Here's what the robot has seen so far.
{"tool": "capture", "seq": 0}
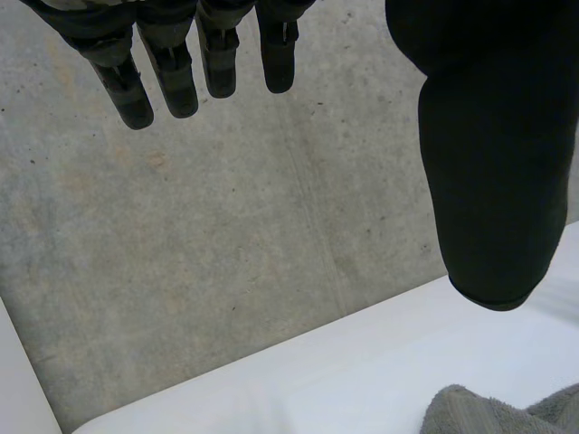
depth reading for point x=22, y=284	613 mm.
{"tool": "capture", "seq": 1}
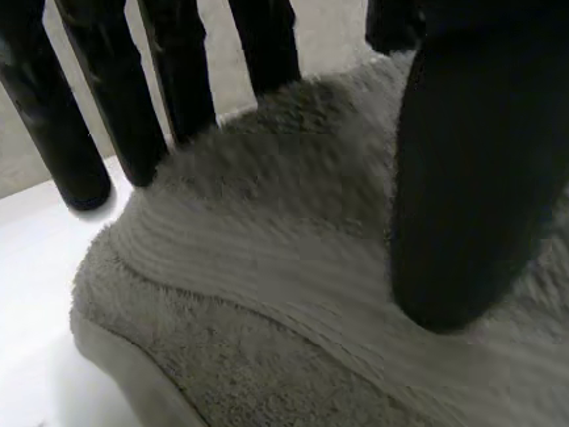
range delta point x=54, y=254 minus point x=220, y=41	-304 mm.
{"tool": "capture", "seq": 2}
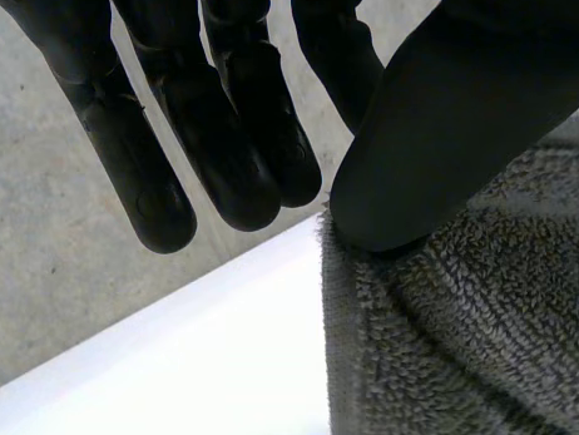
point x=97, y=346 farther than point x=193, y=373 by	169 mm.
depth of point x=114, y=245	664 mm.
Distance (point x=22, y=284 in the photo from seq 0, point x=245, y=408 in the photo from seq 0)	440 mm.
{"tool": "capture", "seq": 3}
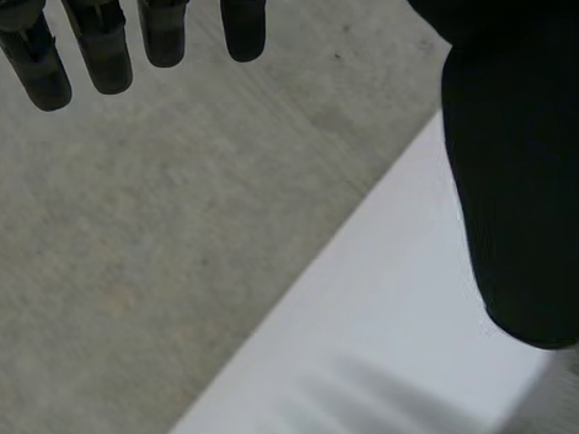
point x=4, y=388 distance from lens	481 mm.
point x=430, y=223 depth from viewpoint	464 mm.
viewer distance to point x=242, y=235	580 mm.
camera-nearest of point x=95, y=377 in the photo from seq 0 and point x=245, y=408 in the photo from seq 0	Point x=245, y=408 in the photo from seq 0.
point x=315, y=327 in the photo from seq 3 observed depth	478 mm.
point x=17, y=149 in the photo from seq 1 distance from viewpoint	626 mm.
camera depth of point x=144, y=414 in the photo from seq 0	610 mm.
